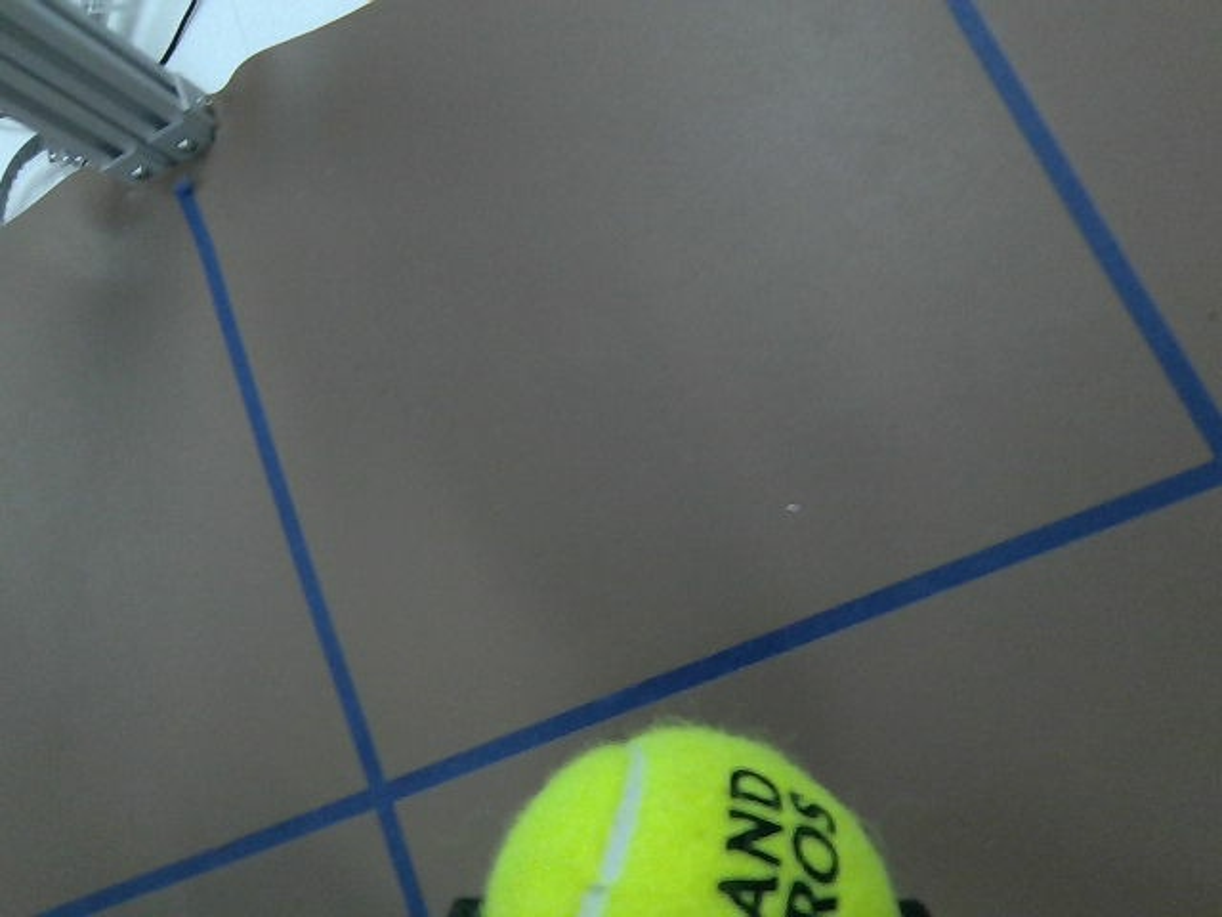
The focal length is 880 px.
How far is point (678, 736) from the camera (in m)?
0.14
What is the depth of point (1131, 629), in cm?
33.8
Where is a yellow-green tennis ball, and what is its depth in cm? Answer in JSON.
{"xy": [680, 820], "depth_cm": 12.6}
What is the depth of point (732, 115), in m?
0.41
